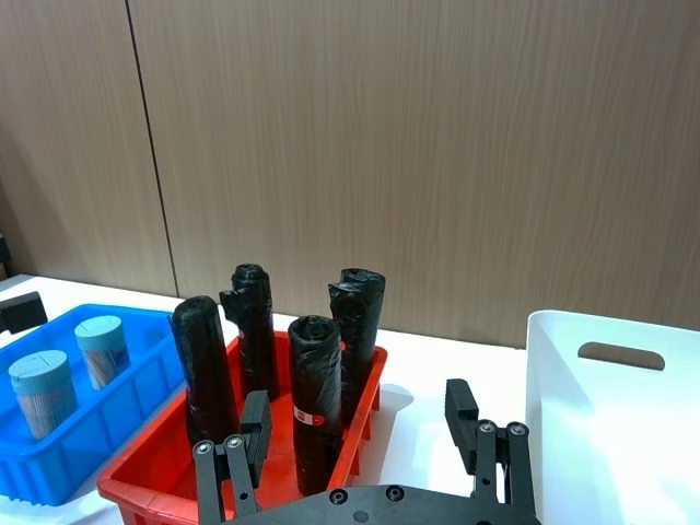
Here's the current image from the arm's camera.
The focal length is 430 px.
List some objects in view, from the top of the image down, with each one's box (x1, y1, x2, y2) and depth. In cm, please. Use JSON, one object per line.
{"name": "black plastic bag roll", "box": [220, 264, 279, 400], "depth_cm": 45.0}
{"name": "black plastic bag roll", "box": [329, 268, 385, 424], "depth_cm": 42.2}
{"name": "black plastic bag roll", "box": [171, 296, 238, 446], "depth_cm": 38.7}
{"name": "blue plastic bin", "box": [0, 305, 183, 505], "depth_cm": 35.8}
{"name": "white plastic bin", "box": [526, 311, 700, 525], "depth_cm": 43.4}
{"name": "clear container with blue lid", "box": [74, 315, 130, 389], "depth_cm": 48.8}
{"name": "black plastic bag roll", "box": [289, 316, 342, 495], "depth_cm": 31.9}
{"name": "red plastic bin", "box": [97, 332, 387, 525], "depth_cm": 36.4}
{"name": "clear container with blue lid", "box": [8, 350, 78, 440], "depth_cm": 40.4}

